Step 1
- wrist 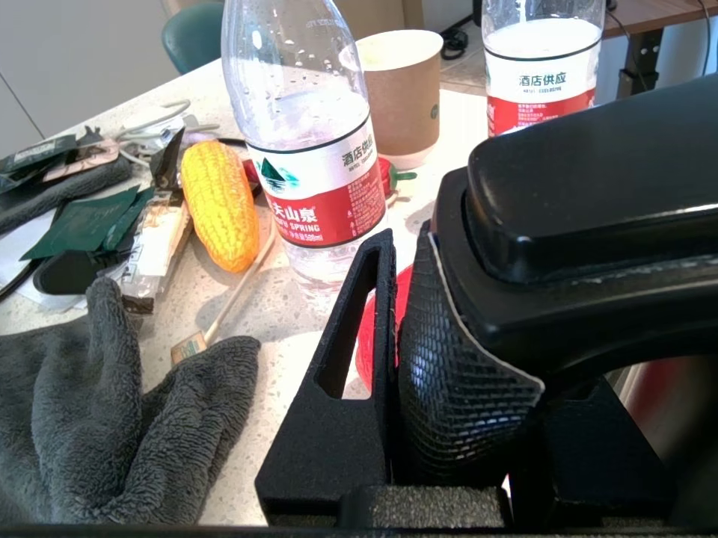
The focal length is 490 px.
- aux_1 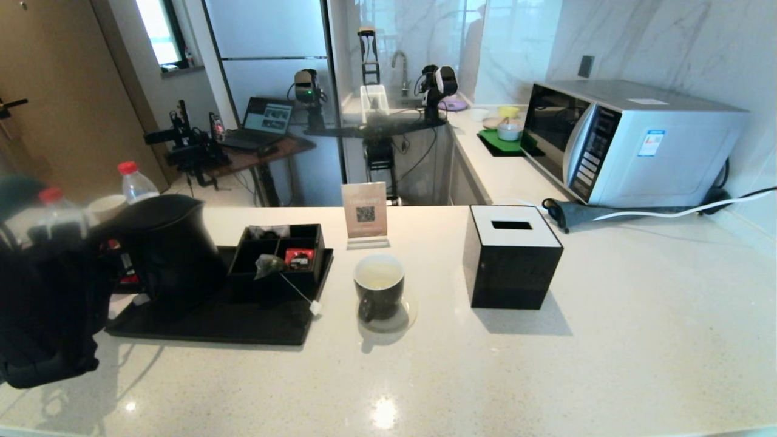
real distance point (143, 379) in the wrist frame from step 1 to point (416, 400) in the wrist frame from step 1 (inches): 10.3
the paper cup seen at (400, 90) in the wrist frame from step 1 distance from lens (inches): 14.7
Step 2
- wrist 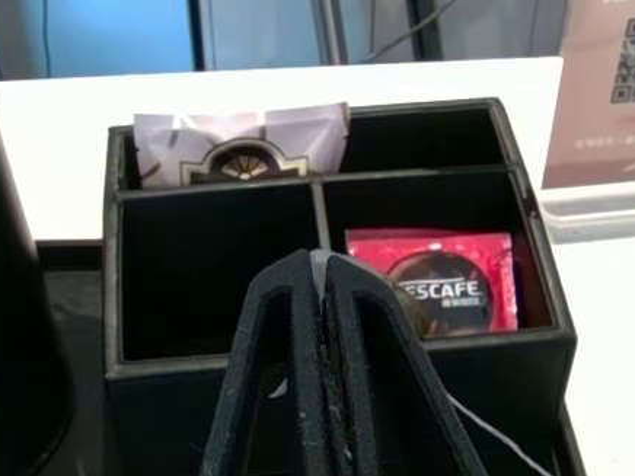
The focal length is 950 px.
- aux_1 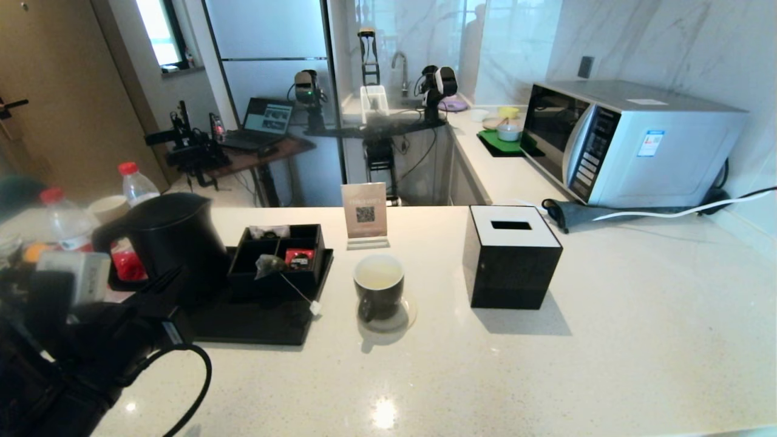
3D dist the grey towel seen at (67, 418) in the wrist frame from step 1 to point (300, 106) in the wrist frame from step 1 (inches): 7.1
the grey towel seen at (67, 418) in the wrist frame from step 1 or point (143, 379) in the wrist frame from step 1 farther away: point (143, 379) in the wrist frame from step 1
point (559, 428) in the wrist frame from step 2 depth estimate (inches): 14.2
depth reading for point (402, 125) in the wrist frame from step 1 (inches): 15.6
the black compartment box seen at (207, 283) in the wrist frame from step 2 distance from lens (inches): 15.8
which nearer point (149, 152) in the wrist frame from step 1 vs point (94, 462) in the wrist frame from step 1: point (94, 462) in the wrist frame from step 1
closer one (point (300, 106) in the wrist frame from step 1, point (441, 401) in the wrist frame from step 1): point (441, 401) in the wrist frame from step 1
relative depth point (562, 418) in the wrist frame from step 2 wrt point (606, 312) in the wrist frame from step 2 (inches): -3.4
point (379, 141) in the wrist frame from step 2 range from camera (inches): 16.2
